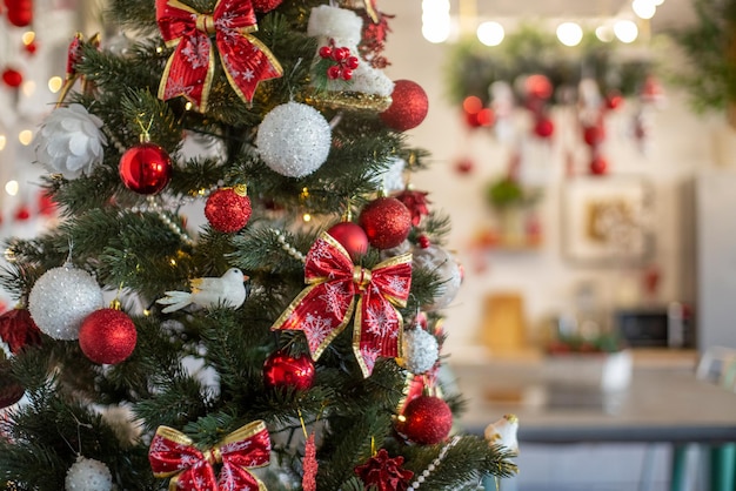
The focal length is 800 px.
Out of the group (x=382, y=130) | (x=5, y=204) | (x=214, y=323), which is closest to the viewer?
(x=214, y=323)

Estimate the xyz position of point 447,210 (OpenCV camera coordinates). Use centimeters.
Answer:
(49, -22, 497)

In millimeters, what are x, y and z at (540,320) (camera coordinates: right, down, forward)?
(1092, 473, 5074)

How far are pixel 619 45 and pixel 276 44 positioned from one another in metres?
3.69

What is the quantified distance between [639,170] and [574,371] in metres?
2.97

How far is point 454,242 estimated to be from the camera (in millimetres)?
5078

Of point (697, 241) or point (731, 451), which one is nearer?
point (731, 451)

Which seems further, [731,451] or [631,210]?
[631,210]

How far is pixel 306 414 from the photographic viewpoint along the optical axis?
34.8 inches

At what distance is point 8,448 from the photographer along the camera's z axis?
88 cm

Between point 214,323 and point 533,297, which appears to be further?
point 533,297

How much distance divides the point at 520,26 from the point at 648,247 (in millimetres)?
1732

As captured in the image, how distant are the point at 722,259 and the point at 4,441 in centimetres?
439

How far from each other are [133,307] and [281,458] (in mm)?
296

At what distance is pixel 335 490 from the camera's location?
896 mm

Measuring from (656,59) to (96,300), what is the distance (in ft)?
13.6

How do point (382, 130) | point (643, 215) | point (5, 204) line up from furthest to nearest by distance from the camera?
1. point (643, 215)
2. point (5, 204)
3. point (382, 130)

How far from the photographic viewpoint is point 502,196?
4922mm

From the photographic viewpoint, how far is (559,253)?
509cm

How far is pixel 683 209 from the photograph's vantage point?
503cm

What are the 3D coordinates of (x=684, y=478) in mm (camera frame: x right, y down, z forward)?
(1160, 854, 2930)

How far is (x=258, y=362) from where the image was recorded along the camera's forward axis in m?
1.00

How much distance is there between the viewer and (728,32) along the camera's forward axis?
4152mm
